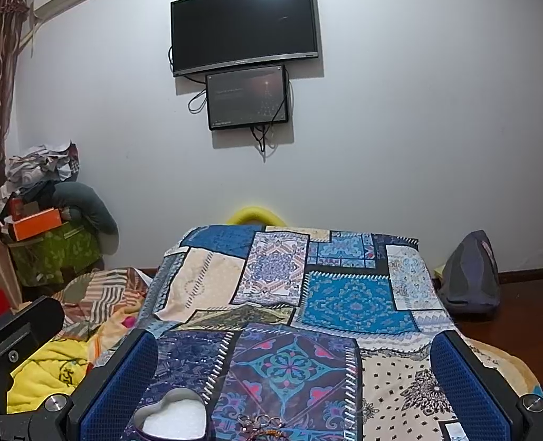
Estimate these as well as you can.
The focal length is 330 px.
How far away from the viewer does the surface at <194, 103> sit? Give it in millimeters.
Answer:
1582mm.
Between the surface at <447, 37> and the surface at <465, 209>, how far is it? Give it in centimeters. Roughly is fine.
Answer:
92cm.
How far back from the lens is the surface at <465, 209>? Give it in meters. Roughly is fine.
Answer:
1.52m.
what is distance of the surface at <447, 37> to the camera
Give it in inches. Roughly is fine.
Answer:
51in.
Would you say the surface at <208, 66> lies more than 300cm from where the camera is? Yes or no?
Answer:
No.
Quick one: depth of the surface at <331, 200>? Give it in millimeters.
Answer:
1623mm.
